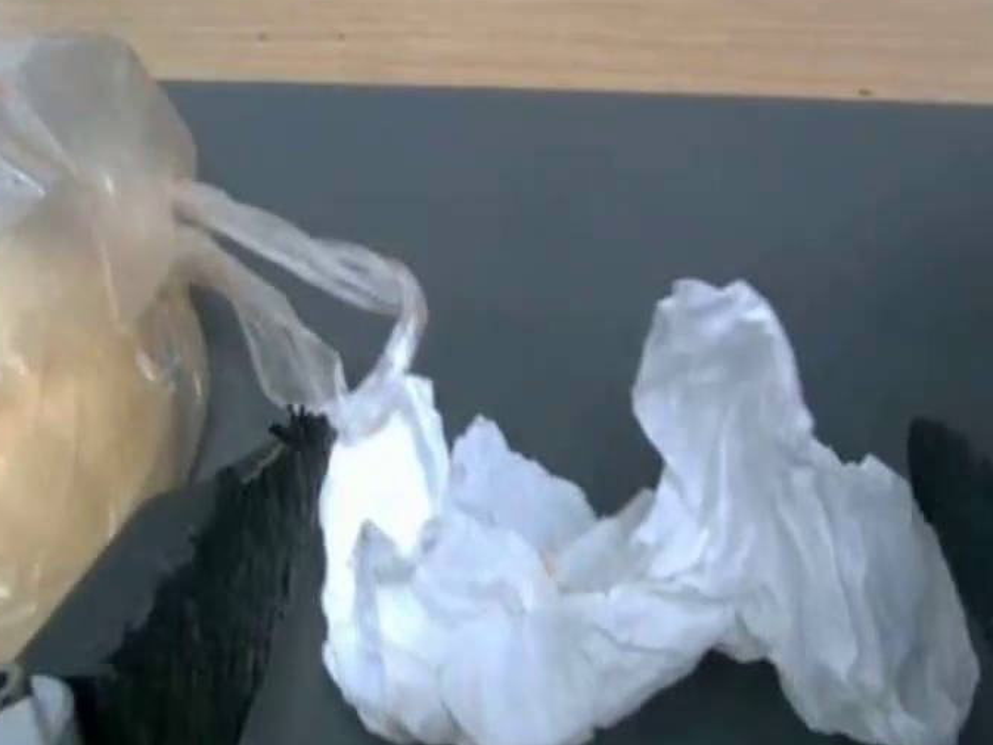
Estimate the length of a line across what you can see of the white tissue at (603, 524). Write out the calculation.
Actual size ≈ 10.4 cm
Edge pixels: (324, 531), (921, 518)
Apparent size = √((921 - 324)² + (531 - 518)²) = 597 px
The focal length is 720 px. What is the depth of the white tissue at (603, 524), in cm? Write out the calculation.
Depth = focal length · actual size / apparent size = 720 · 10.4 / 597 = 12.5 cm
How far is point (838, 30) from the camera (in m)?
0.284
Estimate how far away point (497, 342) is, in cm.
18.7
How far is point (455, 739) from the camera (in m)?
0.123
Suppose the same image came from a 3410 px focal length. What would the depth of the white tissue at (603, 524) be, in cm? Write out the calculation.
Depth = focal length · actual size / apparent size = 3410 · 10.4 / 597 = 59.4 cm
